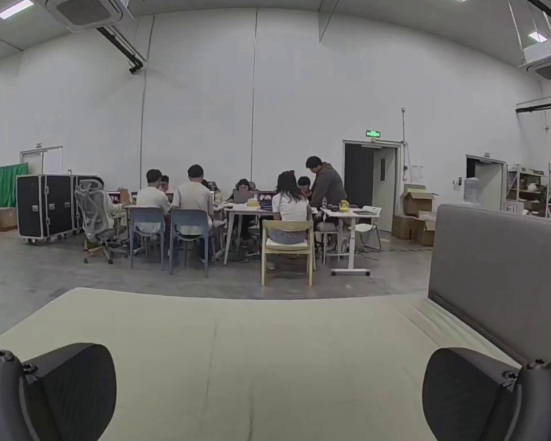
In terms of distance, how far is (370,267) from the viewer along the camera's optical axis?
3688 millimetres

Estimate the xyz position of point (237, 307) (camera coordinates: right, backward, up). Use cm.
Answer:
(-18.0, -127.5, -41.8)

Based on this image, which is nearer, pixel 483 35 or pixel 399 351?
pixel 399 351

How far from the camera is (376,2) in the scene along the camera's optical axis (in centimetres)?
481.8

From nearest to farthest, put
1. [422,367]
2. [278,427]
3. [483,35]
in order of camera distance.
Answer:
[278,427], [422,367], [483,35]

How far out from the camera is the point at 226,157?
5851 millimetres

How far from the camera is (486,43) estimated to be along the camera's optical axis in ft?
17.694

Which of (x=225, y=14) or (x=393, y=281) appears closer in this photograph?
(x=393, y=281)

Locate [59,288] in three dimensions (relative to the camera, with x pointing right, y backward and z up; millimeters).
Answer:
(-2286, -2281, -737)

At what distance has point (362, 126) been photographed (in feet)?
19.693

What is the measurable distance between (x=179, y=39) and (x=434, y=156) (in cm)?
697.2

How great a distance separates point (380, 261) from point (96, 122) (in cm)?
678.2

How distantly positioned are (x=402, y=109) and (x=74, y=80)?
8410 mm

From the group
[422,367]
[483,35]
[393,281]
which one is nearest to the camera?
[422,367]

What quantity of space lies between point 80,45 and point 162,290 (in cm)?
717.3

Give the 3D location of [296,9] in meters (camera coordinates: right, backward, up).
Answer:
(0.525, -5.493, 5.200)

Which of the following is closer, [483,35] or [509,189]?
[483,35]

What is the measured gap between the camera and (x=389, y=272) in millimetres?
3414

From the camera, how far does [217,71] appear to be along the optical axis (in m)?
5.582

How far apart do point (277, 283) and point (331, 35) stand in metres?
5.986

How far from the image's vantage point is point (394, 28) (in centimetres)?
569.7

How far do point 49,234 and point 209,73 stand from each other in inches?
187.58

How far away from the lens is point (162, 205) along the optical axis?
3.175 meters
